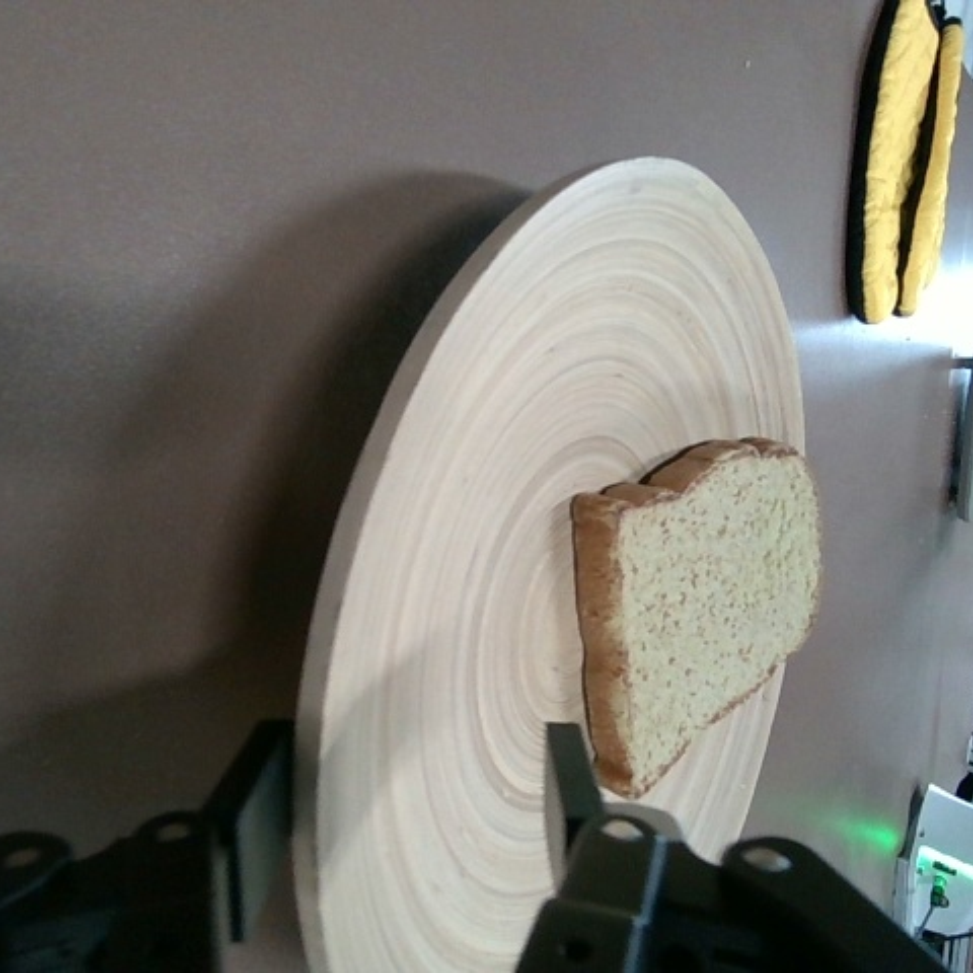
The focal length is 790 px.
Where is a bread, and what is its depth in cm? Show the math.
Position in the image: (698, 558)
Opposite edges: (691, 448), (707, 727)
Apparent span = √((707 − 691)² + (727 − 448)²) = 279 px
Physical span ≈ 11.2 cm
Depth = focal length × physical span / apparent span = 790 × 11.2 / 279 = 31.7 cm
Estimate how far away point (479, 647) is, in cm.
22.6
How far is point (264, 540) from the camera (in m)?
0.192
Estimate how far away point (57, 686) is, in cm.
15.6
